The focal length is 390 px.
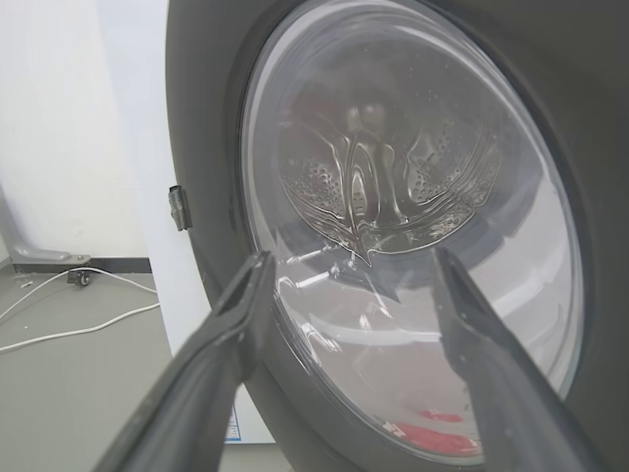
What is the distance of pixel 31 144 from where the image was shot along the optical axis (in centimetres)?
105.9

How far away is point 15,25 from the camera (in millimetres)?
924

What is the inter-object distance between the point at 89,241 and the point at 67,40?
53.1cm

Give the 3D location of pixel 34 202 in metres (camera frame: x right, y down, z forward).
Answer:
(-0.765, -0.093, 1.136)

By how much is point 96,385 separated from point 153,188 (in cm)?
58.3

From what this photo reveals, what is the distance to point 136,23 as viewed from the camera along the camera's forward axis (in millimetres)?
384

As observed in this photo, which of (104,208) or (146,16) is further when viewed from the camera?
(104,208)

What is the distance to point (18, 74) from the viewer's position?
3.205 feet

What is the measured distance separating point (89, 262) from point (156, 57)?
98.2 cm

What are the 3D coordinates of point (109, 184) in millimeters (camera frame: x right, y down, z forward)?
(-539, -136, 1088)

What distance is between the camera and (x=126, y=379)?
2.754ft

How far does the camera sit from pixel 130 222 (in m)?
1.134

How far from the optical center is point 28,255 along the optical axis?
3.878 feet

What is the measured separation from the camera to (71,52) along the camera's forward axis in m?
0.941

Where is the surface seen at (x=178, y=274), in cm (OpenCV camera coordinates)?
(-16.7, 4.7, 50.2)

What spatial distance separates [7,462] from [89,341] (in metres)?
0.306

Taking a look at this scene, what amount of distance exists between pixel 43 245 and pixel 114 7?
1.039m

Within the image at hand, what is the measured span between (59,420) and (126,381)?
12.6 cm

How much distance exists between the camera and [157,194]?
1.493ft
